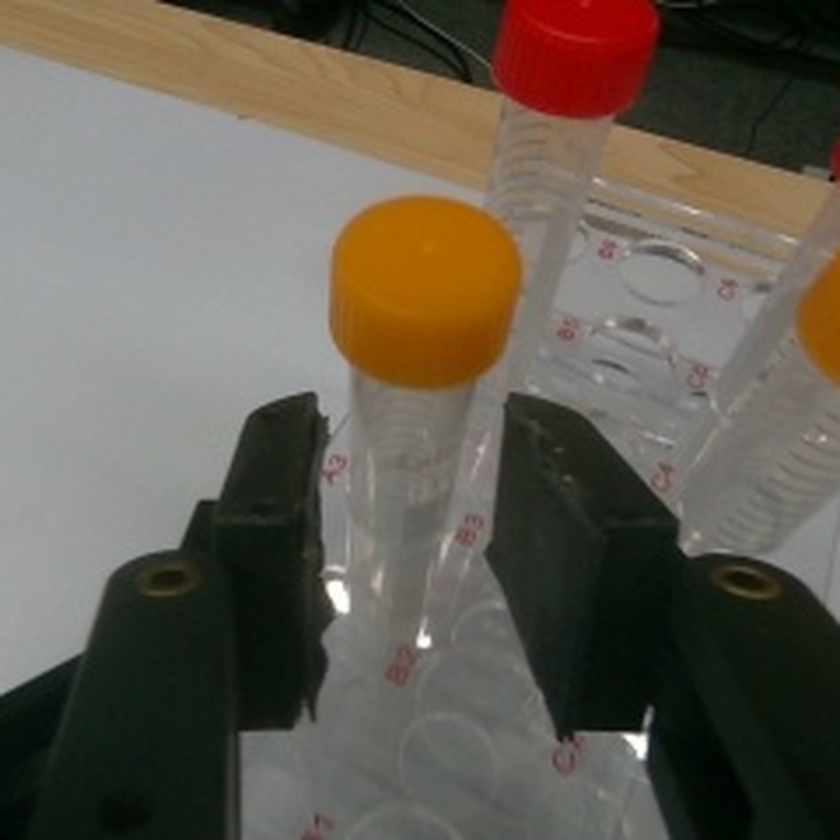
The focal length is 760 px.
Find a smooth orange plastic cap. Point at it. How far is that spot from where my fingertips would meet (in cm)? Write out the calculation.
Where the fingertips would meet: at (394, 463), depth: about 11.2 cm
Smooth orange plastic cap: at (425, 260), depth: about 8.1 cm
Forward = object depth - fingertip depth = 8.1 - 11.2 = -3.1 cm
Right of the fingertips: about 0.1 cm
Down from the fingertips: about -2.3 cm
Distance = sqrt(forward^2 + right^2 + down^2) = sqrt((-3.1)^2 + 0.1^2 + (-2.3)^2) = 3.9 cm
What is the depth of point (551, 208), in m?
0.121
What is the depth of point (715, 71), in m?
1.493
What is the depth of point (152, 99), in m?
0.317
